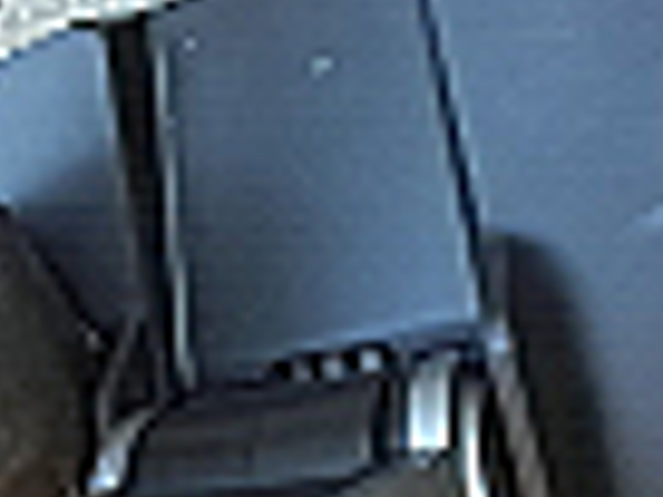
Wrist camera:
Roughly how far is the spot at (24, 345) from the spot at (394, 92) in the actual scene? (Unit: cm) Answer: 22.5 centimetres
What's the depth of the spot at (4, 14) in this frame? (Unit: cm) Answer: 86.0 centimetres
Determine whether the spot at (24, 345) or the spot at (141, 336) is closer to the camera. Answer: The spot at (24, 345)
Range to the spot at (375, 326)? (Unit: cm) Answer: 45.9 centimetres
